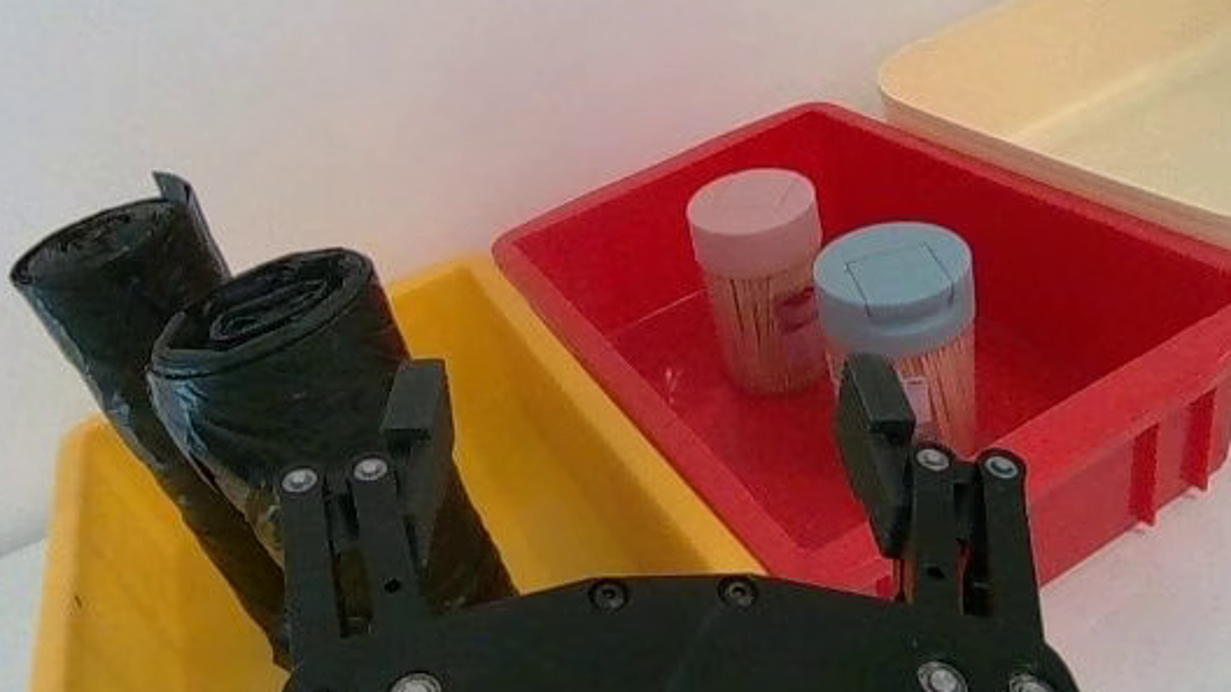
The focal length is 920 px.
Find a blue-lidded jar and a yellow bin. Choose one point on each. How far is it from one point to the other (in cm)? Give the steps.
Blue-lidded jar: pixel (896, 285), depth ≈ 30.3 cm
Yellow bin: pixel (155, 676), depth ≈ 31.2 cm
Difference in the image plane ≈ 28.5 cm
Depth difference = 31.2 - 30.3 = 0.9 cm
Straight-line distance = sqrt(difference in the image plane^2 + depth difference^2) = sqrt(28.5^2 + 0.9^2) = 28.5 cm
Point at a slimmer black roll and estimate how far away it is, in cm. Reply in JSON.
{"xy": [108, 280], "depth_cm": 24.6}
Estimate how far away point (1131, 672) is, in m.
0.271
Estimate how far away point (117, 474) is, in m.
0.374
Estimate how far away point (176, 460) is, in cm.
27.1
